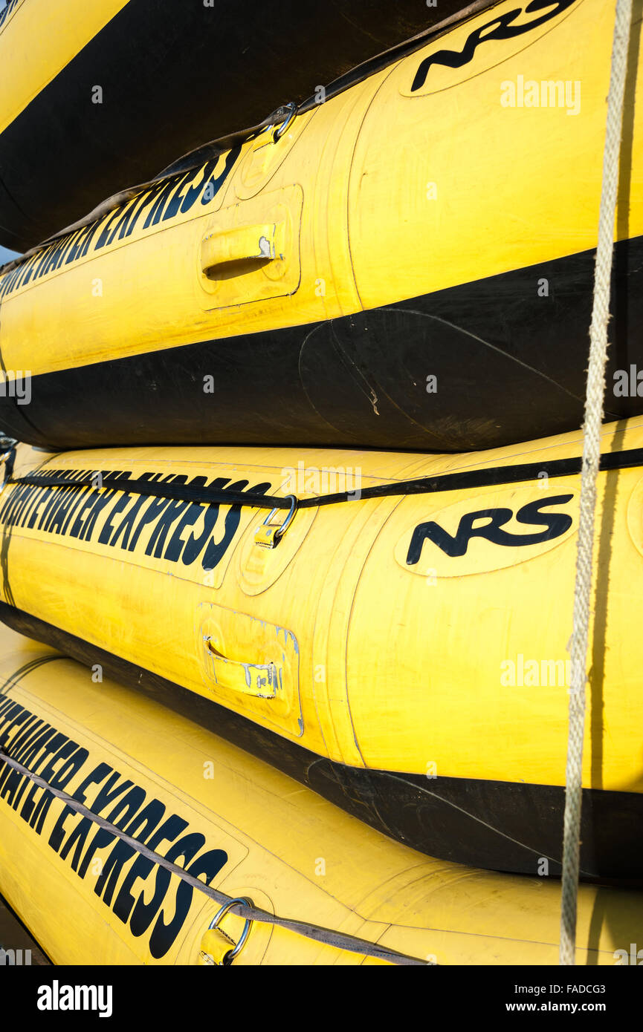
What's the distance to the point at x=589, y=16 from the camera position?
35.0 inches
Depth estimate for the metal d-ring located at x=245, y=926, please.
42.5 inches
Checking: how far is the grab handle located at x=242, y=246 from my camera right now?
45.8 inches
What's the straight distance from the grab handle located at x=242, y=246 over to the metal d-ring located at x=245, y=926?
28.2 inches
For the point at x=41, y=122 and the point at x=468, y=176, which is farther from the camera?
the point at x=41, y=122
